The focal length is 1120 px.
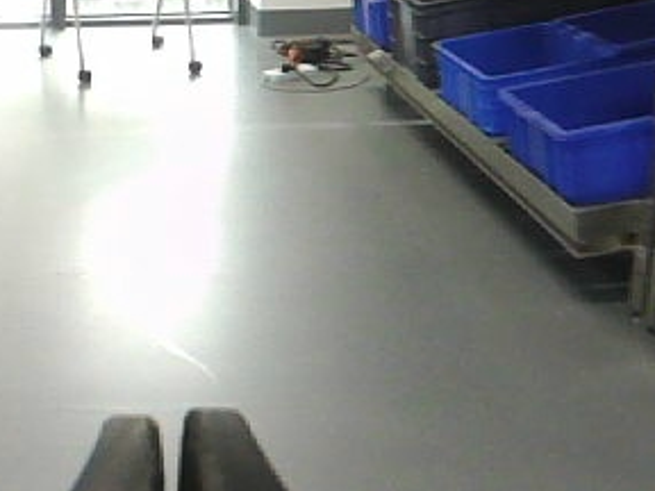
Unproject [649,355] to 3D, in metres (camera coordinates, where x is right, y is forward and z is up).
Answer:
(0.582, 2.173, -0.201)

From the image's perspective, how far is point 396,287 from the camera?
7.979 feet

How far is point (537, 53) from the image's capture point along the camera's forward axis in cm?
305.7

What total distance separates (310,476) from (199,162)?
157.2cm

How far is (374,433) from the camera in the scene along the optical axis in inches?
74.88

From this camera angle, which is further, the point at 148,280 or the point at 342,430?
the point at 148,280

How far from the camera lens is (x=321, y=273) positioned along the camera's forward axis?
248.6 centimetres

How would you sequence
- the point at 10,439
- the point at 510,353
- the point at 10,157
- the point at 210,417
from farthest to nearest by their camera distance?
the point at 10,157
the point at 510,353
the point at 10,439
the point at 210,417

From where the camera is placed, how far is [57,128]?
11.487ft

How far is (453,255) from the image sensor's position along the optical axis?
2.593 m

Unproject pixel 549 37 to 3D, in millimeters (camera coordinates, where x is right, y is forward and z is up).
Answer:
(572, 3021, 546)

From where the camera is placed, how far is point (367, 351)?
2166mm

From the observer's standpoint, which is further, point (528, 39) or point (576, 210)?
point (528, 39)

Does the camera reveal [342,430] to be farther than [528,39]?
No

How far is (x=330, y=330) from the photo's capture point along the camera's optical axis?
224.2cm

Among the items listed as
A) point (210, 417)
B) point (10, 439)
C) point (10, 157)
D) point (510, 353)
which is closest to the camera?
point (210, 417)

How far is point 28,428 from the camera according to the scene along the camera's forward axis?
1849 millimetres

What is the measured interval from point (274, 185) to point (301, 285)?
632 mm

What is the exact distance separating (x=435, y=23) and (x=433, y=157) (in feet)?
1.234

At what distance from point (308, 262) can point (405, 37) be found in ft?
3.335

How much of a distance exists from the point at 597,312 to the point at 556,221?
20.1 centimetres

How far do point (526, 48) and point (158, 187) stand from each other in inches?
41.05

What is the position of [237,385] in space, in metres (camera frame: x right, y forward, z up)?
(-0.162, 2.024, -0.252)
